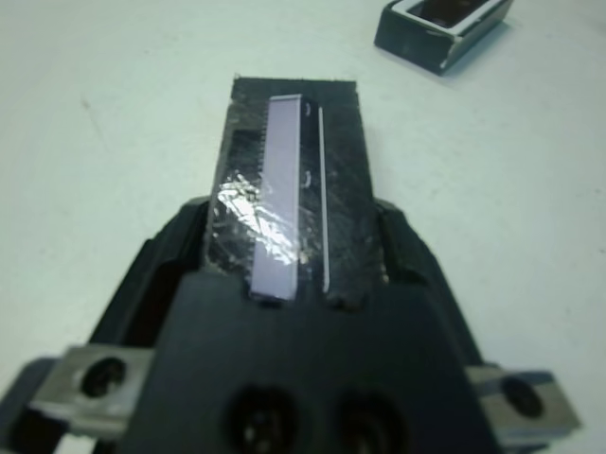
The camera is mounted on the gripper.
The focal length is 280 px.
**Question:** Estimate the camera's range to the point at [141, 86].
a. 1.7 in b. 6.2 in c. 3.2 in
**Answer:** b

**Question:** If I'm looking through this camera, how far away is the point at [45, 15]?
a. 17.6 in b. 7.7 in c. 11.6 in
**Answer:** b

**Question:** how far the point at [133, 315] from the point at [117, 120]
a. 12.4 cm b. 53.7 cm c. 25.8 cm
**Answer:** a

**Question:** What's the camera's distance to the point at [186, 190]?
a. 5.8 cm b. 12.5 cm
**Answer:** b

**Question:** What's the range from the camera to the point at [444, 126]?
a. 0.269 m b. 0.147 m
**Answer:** b

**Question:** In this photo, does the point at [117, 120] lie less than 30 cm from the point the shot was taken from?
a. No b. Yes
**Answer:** b

